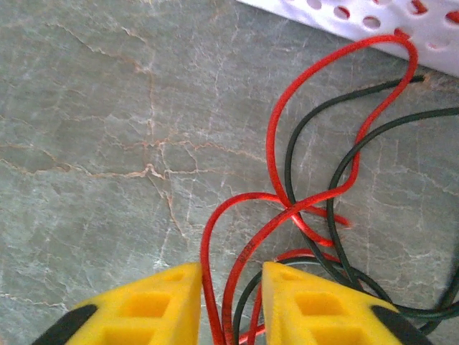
Prompt: From the wrist cam's point of view, where is the white basket at pixel (429, 21) relative to the gripper's aim, horizontally and vertically? Round it.
Response: Before approaching the white basket at pixel (429, 21), the arm must first move 8 cm right and 8 cm up.

Prompt: What's the remaining forward stroke to the white basket at pixel (429, 21)? Round it.
Response: The forward offset of the white basket at pixel (429, 21) from the gripper's fingertips along the tool axis is 6 cm.

